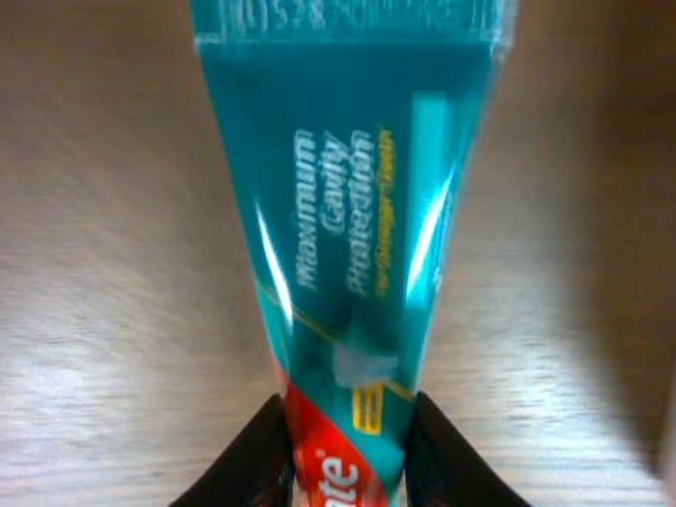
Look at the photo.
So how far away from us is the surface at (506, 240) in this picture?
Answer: 131 millimeters.
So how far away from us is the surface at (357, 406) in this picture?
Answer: 68 millimeters.
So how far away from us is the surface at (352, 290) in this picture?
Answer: 63 millimeters.
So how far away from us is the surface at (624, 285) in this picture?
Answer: 137 millimeters.
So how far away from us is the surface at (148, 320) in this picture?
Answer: 146 millimeters.
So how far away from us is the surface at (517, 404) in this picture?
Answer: 158 millimeters.
